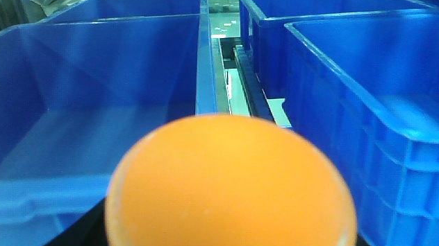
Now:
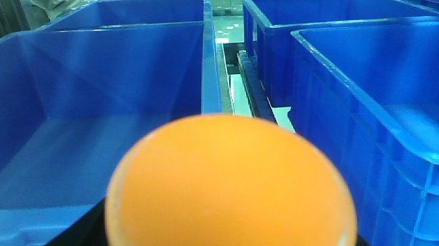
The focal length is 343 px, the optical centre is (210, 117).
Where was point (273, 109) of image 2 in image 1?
[268, 100]
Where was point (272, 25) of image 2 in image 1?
[267, 17]
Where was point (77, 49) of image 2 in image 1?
[76, 41]
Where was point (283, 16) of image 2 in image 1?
[277, 10]
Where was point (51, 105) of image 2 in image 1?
[51, 97]
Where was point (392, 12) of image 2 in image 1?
[385, 5]
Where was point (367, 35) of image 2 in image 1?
[359, 27]
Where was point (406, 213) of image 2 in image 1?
[389, 189]
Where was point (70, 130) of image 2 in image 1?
[70, 121]
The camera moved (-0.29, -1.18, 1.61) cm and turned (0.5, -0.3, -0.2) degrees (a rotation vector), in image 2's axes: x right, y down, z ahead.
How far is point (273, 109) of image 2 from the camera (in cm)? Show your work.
Match in image 1: (268, 100)
Lens distortion: small
Without the rotation = (268, 100) rotated by (-0.5, 0.3, 0.2) degrees = (270, 103)
Disparity in y = 103 − 109 = -6 px, too small to triangulate
Depth by eye ≈ 66.2 cm
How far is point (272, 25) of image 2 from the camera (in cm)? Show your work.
Match in image 1: (267, 17)
Lens distortion: small
Without the rotation = (267, 17) rotated by (-0.5, 0.3, 0.2) degrees = (269, 20)
Disparity in y = 20 − 25 = -5 px, too small to triangulate
Depth by eye ≈ 61.3 cm
